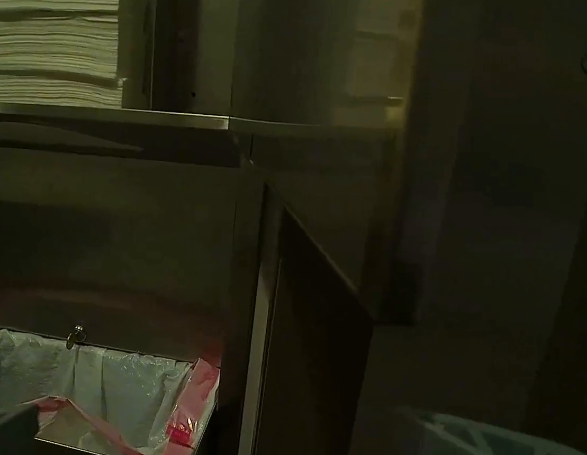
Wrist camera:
How far away from the viewer does point x=41, y=158 sit?
(a) 34.5 cm
(b) 54.3 cm
Answer: b
Compare the depth of point x=325, y=442 and point x=494, y=68. Which is farther?
(a) point x=494, y=68
(b) point x=325, y=442
Answer: b
I'd like to know the distance between point x=494, y=68 and point x=41, y=158.
(a) 428.6 cm
(b) 49.4 cm
(c) 101.5 cm
(d) 208.6 cm
Answer: b
Estimate the distance that separates point x=103, y=388 and point x=79, y=299.
(a) 5.7 cm
(b) 8.0 cm
(c) 11.4 cm
Answer: c
Estimate the distance from the camera to point x=103, y=388.
(a) 99.3 cm
(b) 58.3 cm
Answer: b
